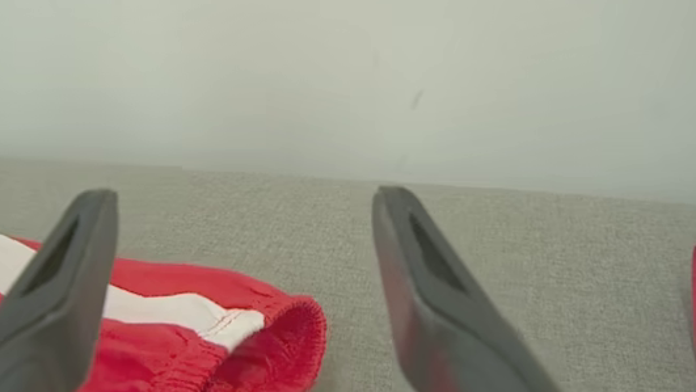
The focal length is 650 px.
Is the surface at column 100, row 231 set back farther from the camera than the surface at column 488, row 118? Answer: Nope.
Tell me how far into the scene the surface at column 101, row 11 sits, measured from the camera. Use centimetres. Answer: 56.5 centimetres.
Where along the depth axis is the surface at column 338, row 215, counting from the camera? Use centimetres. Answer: 39.8 centimetres.
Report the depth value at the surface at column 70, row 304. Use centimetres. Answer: 8.3 centimetres.
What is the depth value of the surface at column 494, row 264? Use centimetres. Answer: 34.6 centimetres.
